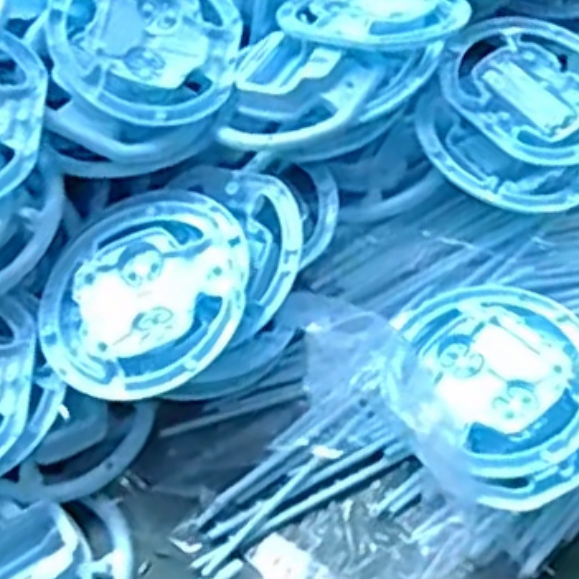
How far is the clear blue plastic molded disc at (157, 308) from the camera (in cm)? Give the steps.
Endpoints: (146, 193), (146, 399)
Real size ≈ 10.2 cm
Size in the image = 399 - 193 = 206 px
Focal length ≈ 960 px
Depth = focal length × real size / size in the image = 960 × 10.2 / 206 = 47.5 cm
